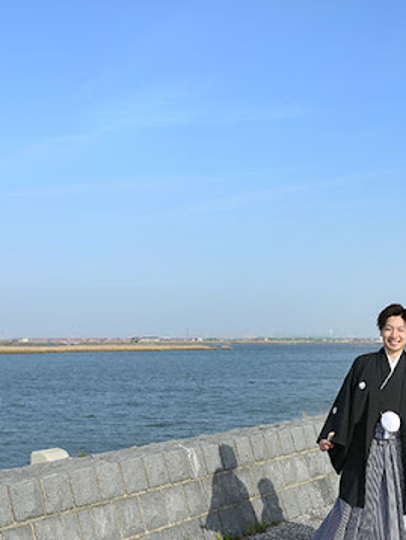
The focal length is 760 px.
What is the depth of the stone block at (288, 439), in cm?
755.7
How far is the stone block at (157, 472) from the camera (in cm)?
587.9
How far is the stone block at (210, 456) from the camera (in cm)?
646.5
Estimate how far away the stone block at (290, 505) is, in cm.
733.6
